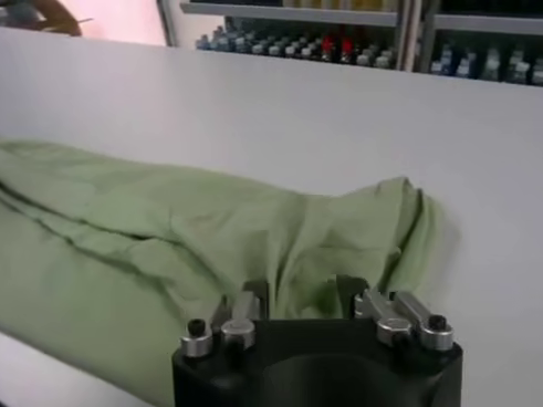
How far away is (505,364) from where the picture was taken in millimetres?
211

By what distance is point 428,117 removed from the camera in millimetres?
447

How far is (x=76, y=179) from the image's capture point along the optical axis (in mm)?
385

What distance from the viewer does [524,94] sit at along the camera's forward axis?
1.548ft

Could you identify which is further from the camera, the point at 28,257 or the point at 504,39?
the point at 504,39

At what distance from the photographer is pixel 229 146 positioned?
436 mm

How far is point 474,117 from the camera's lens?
43.7cm

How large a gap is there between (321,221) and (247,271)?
7.1cm

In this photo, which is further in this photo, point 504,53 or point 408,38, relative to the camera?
point 504,53

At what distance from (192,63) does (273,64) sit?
15.1cm

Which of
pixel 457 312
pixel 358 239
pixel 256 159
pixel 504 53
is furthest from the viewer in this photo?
pixel 504 53

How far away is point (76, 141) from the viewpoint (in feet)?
1.586

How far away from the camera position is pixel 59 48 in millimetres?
823

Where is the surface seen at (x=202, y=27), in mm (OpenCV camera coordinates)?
(-400, -1037, 2191)

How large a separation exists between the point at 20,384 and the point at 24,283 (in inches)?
3.20

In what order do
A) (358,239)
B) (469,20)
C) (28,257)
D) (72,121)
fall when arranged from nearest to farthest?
(358,239) → (28,257) → (72,121) → (469,20)

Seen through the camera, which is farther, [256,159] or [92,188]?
[256,159]

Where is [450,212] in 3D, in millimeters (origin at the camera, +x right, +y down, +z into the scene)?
(159, 8, 315)

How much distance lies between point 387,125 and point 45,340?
39.4 cm

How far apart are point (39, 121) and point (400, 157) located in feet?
1.628

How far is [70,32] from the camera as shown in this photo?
2.690m

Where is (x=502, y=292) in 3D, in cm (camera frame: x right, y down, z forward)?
(16.5, 6.4, 24.9)

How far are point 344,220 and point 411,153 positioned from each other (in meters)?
0.153
